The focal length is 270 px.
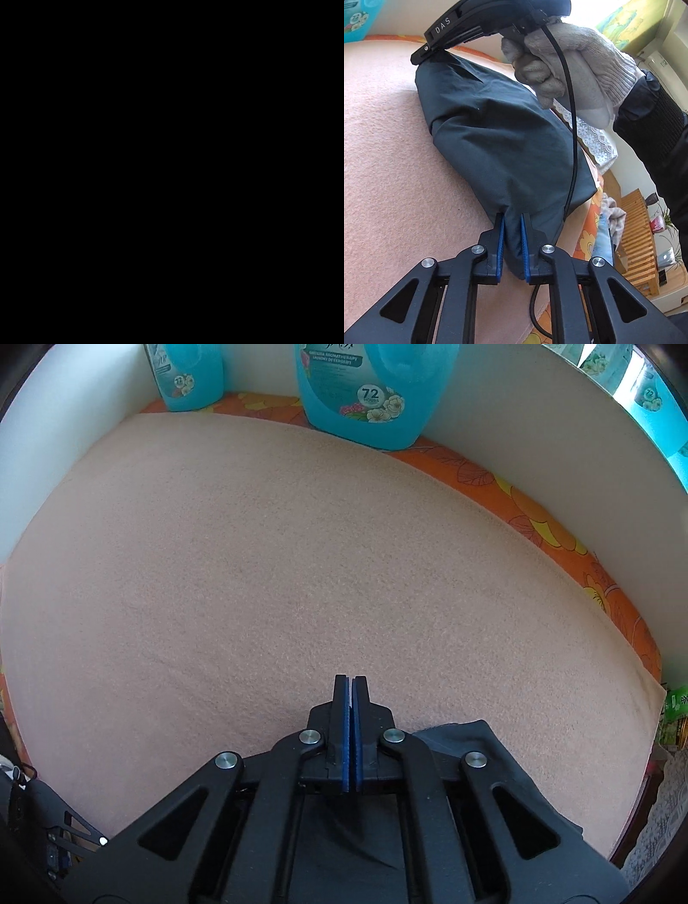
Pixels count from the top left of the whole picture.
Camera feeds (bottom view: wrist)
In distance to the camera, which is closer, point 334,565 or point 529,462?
point 334,565

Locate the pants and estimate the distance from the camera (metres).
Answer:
[465, 736], 0.118 metres

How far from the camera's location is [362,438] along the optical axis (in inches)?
8.61

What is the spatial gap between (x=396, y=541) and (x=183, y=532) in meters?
0.163

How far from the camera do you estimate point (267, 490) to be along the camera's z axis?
191mm

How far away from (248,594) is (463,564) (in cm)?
14.2

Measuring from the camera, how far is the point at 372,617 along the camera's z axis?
149 mm

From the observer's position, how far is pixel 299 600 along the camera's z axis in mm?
151

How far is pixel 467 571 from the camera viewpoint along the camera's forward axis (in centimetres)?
16.5

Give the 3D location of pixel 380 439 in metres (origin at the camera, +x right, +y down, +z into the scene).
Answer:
(0.035, -0.171, 0.215)

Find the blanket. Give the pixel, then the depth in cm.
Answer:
[301,560], 16.3 cm

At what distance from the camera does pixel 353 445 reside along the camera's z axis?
221 mm

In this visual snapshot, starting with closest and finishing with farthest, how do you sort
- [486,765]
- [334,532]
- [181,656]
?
[486,765] < [181,656] < [334,532]

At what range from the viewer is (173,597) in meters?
0.151

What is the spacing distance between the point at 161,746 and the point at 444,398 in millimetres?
376

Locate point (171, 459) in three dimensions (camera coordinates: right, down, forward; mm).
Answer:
(-203, -182, 222)

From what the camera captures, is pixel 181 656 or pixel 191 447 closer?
pixel 181 656

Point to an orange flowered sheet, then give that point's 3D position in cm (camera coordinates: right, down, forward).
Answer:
(538, 525), at (19.5, -9.0, 20.2)

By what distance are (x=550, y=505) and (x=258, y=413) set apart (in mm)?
379

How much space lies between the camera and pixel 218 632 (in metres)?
0.142
